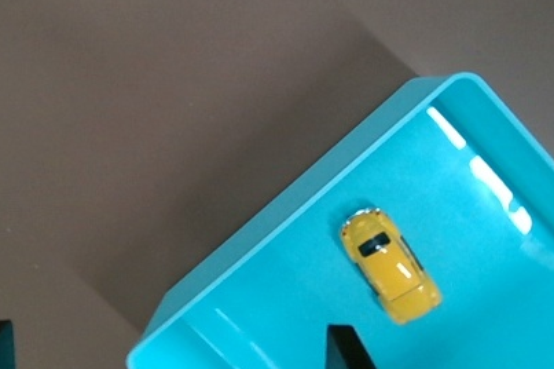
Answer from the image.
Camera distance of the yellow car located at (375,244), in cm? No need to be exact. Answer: 43 cm
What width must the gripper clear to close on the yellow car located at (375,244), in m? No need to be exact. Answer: 0.04 m
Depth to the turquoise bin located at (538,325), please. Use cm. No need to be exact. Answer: 44 cm
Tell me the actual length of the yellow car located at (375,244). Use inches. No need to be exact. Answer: 4 in
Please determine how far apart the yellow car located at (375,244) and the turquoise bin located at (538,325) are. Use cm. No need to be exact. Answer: 16 cm
